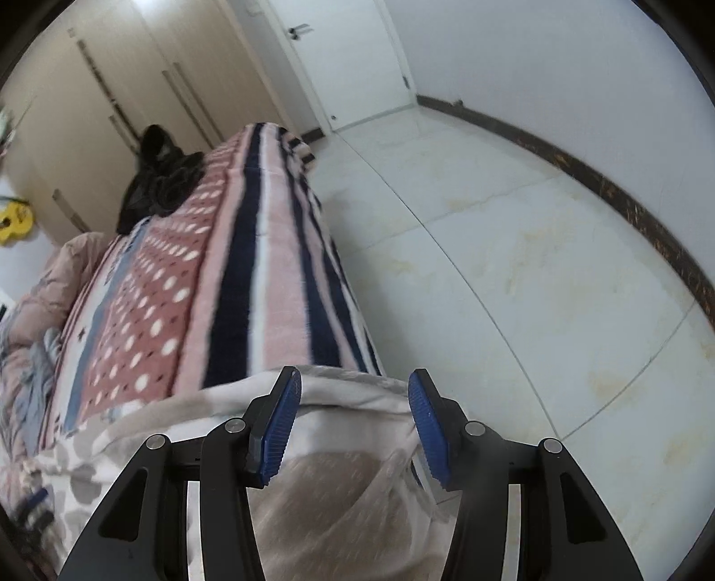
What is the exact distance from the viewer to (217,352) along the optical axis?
0.171m

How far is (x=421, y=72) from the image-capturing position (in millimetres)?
1607

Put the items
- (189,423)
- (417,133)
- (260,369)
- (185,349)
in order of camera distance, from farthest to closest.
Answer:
(417,133) → (185,349) → (260,369) → (189,423)

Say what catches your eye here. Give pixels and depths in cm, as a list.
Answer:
- pants (330,502): 9.6 cm
- floor (514,276): 70.7 cm

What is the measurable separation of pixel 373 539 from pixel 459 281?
0.748 meters

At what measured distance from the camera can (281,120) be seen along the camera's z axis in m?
1.398

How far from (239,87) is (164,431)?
1722 millimetres

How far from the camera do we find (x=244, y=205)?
31.7 cm

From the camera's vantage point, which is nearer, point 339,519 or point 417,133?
point 339,519

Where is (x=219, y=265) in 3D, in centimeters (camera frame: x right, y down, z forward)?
(-13.0, -2.4, 23.7)

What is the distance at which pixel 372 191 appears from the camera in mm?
1223

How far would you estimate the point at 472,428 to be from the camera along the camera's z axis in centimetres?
7.2

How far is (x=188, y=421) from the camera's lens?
0.126 m

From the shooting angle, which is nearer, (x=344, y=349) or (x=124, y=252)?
(x=344, y=349)

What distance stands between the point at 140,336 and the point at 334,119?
7.461 feet

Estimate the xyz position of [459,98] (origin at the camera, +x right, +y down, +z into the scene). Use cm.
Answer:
(67.4, -127.3, 141.0)

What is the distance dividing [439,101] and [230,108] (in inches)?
56.28

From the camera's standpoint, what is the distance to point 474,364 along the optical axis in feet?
1.972
